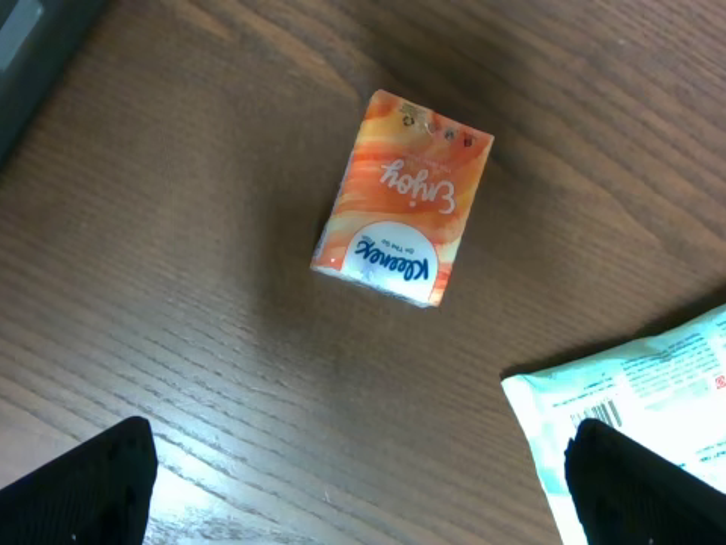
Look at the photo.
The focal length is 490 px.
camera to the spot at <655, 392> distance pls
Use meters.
Estimated at 0.209 metres.
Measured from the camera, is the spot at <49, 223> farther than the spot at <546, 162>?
no
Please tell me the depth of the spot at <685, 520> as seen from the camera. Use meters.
It's 0.063 metres away.
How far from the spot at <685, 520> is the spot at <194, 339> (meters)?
Just about 0.181 metres.
